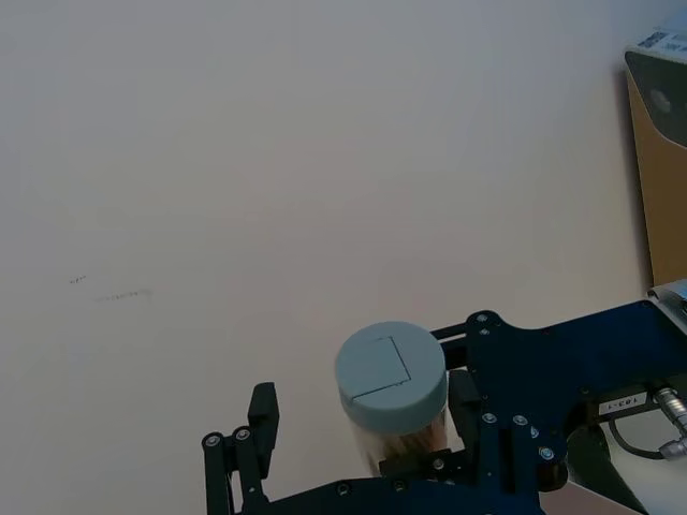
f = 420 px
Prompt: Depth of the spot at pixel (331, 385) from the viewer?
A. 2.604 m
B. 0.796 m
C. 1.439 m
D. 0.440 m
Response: D

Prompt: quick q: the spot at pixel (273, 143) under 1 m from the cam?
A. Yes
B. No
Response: A

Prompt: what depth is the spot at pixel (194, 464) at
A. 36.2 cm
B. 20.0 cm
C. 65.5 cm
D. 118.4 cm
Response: A

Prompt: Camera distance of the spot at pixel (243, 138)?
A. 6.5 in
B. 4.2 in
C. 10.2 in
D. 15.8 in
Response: D

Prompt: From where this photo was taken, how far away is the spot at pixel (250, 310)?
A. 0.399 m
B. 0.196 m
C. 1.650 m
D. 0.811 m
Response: A

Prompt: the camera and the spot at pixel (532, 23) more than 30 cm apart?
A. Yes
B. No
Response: A

